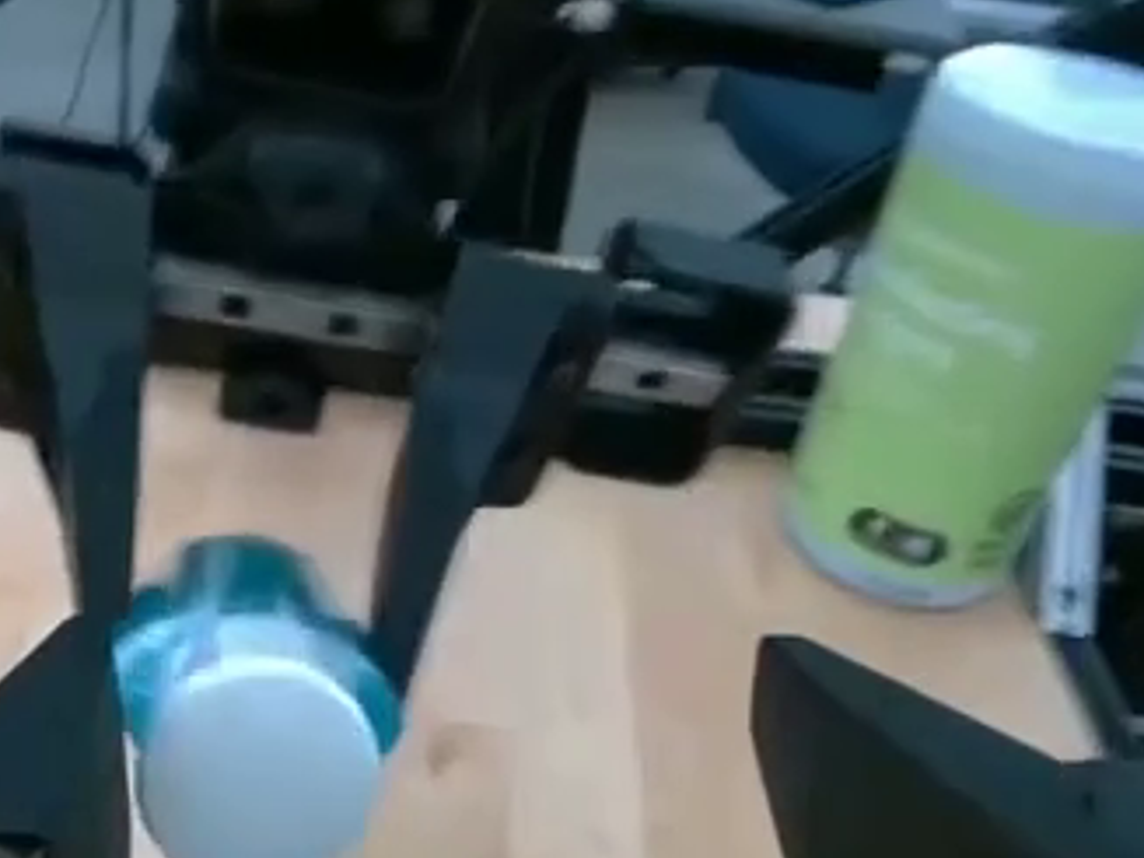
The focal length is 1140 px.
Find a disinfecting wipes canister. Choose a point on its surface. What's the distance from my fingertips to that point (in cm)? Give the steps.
Where the fingertips would meet: at (527, 675), depth ≈ 11.0 cm
Disinfecting wipes canister: at (1068, 155), depth ≈ 38.6 cm
Forward = object depth − fingertip depth = 38.6 − 11.0 = 27.6 cm
Right of the fingertips ≈ 21.2 cm
Down from the fingertips ≈ -12.9 cm
Total distance = √(forward² + right² + down²) = √(27.6² + 21.2² + (-12.9)²) = 37.1 cm
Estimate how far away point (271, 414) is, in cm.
23.6
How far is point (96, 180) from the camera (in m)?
0.187
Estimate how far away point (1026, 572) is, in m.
0.522
